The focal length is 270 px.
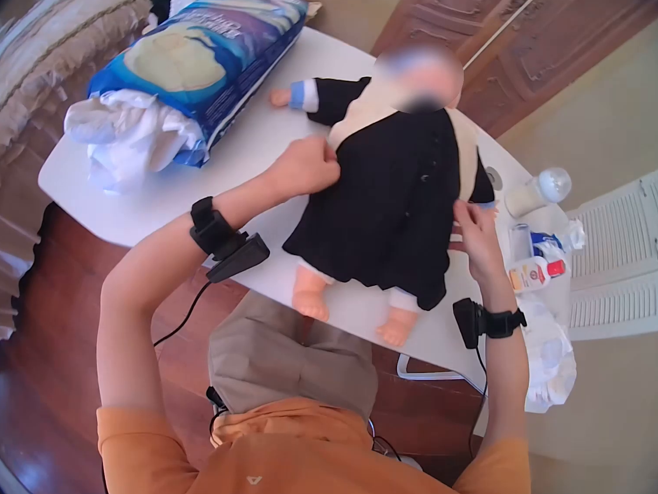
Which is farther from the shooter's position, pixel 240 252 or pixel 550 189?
pixel 550 189

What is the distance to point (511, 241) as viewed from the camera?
18.42 inches

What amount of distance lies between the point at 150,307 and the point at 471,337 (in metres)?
0.383

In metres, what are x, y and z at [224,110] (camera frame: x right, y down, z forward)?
(-0.127, -0.164, 0.277)

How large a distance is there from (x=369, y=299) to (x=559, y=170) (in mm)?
458

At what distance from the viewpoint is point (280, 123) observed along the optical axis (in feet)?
1.286

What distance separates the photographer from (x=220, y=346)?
1.559 feet

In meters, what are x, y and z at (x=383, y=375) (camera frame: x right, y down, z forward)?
(0.231, 0.552, 1.052)

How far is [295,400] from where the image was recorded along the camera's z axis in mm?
392

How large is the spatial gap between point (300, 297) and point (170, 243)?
0.505 ft

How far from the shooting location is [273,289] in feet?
1.075

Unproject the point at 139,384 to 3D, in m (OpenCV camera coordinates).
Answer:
(-0.159, 0.114, 0.161)

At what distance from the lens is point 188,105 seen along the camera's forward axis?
22.3cm

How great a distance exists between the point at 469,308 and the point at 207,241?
318 millimetres

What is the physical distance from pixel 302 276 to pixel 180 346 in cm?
81.6

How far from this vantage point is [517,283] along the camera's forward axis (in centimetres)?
41.8

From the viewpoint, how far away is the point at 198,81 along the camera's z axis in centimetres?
22.4

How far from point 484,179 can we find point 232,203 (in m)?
0.414

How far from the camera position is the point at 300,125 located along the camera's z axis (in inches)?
15.56
